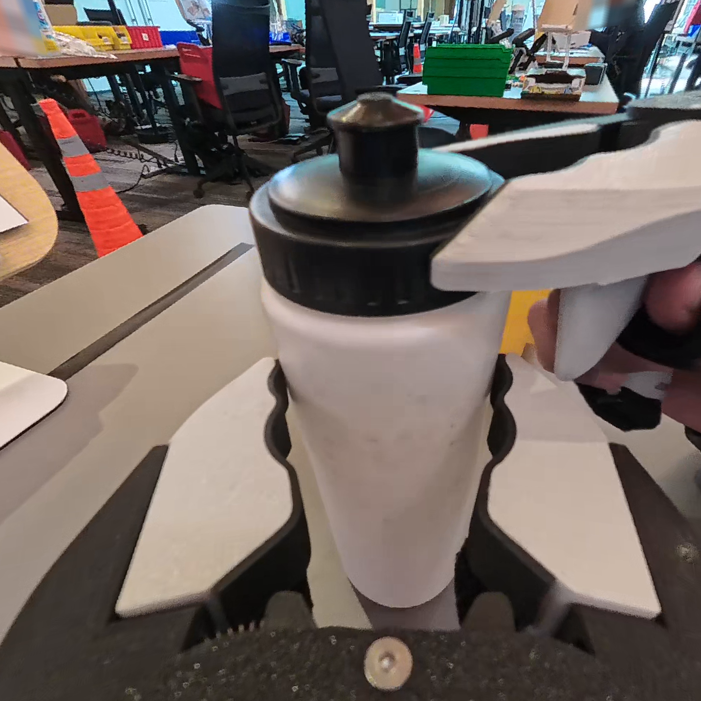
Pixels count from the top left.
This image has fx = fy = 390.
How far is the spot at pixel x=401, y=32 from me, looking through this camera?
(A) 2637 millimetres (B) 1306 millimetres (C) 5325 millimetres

C

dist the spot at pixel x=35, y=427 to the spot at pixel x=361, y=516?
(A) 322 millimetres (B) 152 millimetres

A

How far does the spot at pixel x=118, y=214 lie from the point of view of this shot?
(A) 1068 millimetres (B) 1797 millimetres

B

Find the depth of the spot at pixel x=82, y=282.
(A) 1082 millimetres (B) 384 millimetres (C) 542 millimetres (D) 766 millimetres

C

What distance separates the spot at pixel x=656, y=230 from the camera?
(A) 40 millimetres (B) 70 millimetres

B

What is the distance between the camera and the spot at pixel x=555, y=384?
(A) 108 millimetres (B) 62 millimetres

A

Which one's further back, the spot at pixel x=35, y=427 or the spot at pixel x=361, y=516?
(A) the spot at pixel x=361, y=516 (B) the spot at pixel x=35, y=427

B

